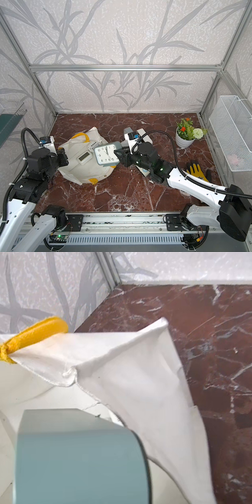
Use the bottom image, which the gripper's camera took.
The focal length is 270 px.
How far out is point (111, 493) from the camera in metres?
0.074

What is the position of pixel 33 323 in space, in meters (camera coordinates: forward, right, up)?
(0.679, -0.244, 0.131)

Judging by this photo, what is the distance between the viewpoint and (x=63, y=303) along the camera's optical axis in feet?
2.406

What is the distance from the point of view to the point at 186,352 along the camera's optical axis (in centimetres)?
50.1

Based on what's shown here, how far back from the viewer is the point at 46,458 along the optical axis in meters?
0.073

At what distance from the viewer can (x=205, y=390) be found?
1.423ft

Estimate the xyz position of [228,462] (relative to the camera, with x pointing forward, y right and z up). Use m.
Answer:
(0.349, 0.120, -0.097)

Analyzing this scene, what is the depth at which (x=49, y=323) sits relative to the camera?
233 millimetres

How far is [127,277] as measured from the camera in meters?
0.798

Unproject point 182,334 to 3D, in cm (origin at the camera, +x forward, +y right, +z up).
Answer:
(53.6, 9.9, 7.3)

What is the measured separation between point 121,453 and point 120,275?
2.577 ft

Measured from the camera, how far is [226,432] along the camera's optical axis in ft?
1.236

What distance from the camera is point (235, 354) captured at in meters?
0.461
